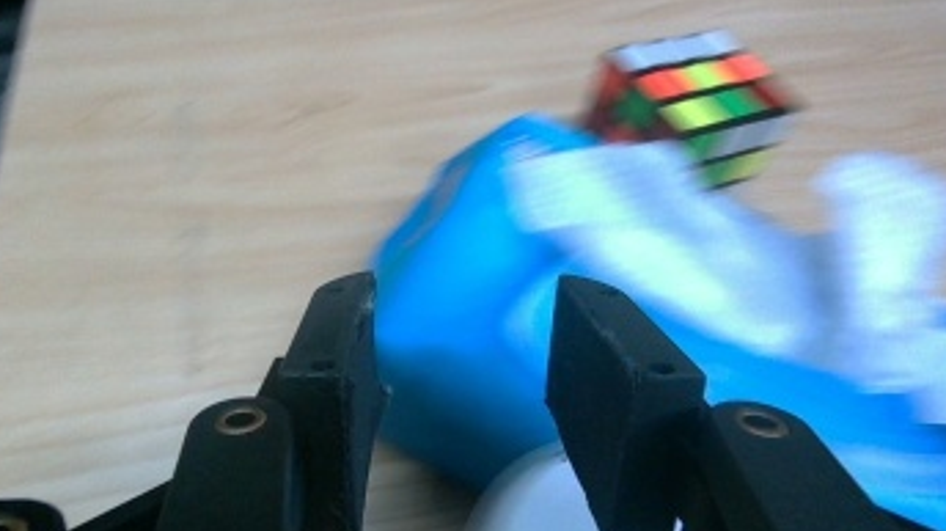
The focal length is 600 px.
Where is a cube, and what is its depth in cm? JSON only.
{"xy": [691, 92], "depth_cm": 23.0}
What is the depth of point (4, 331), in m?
0.216
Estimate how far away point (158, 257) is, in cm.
23.9
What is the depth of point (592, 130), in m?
0.270
